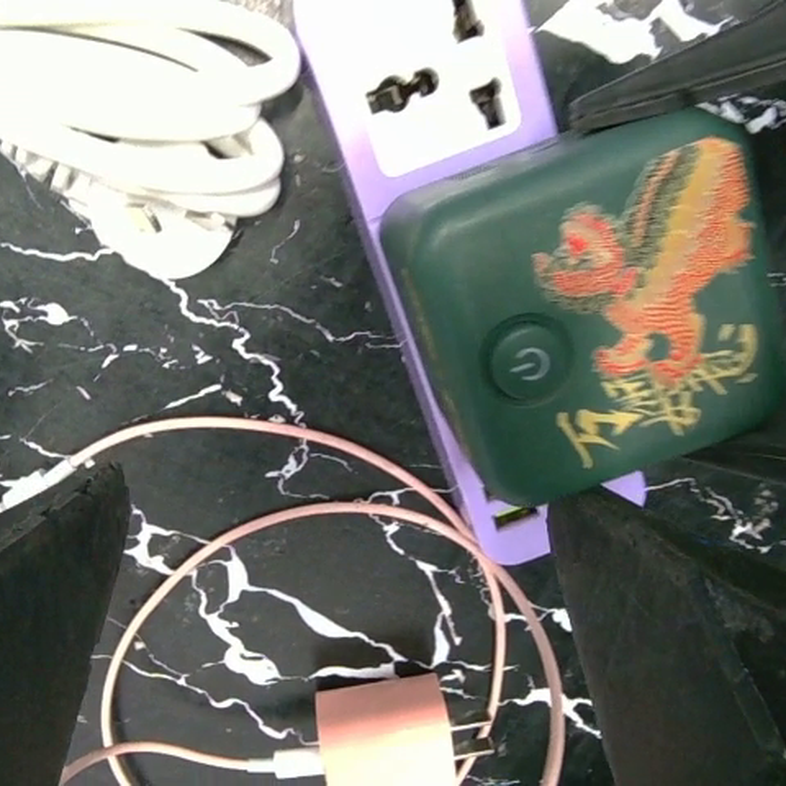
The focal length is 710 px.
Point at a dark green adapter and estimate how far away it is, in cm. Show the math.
Location: (578, 261)
Endpoints: (426, 365), (766, 246)
Apparent span = √((766 - 426)² + (365 - 246)²) = 360 px
Physical span ≈ 5.8 cm
Depth = focal length · physical span / apparent span = 710 · 5.8 / 360 = 11.4 cm
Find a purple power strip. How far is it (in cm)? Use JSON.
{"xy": [511, 541], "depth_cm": 19.6}
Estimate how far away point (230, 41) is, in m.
0.174
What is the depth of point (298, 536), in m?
0.225
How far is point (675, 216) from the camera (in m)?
0.109
